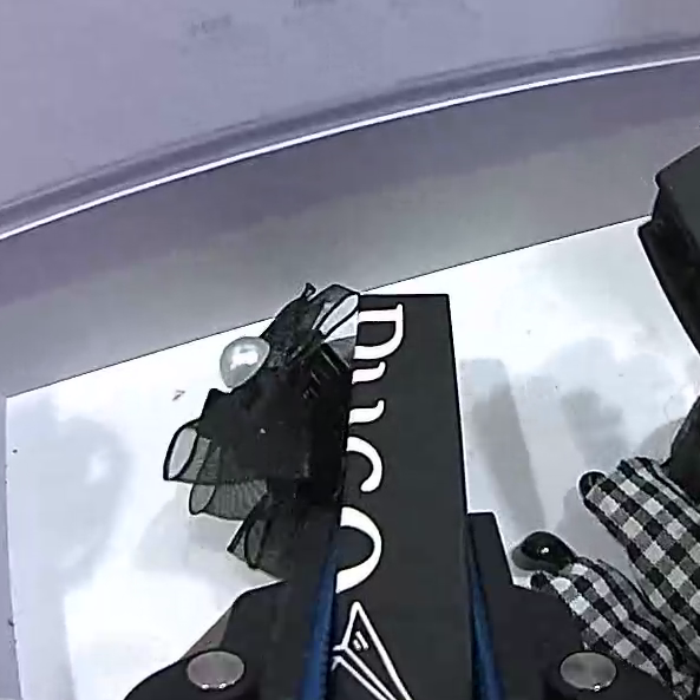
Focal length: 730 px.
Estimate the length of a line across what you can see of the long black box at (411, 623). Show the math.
Physical size ≈ 1.8 cm
Edge pixels: (334, 623), (469, 623)
Apparent size = 469 - 334 = 135 px
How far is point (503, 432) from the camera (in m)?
0.16
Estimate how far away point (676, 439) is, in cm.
14.7
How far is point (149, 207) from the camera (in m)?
0.14
